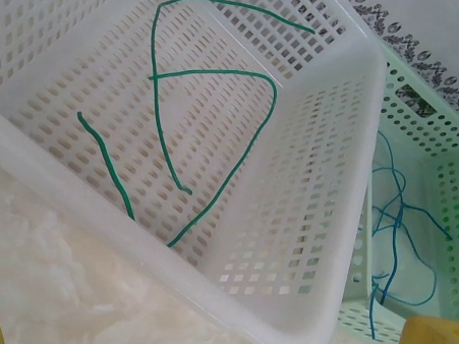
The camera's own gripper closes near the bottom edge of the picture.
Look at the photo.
The end effector points straight at the white basket @ (22, 34) after shifting 11.1 centimetres to the left and 4.9 centimetres up.
For the fingertips to be even with the white basket @ (22, 34), the arm must advance 19.3 centimetres.
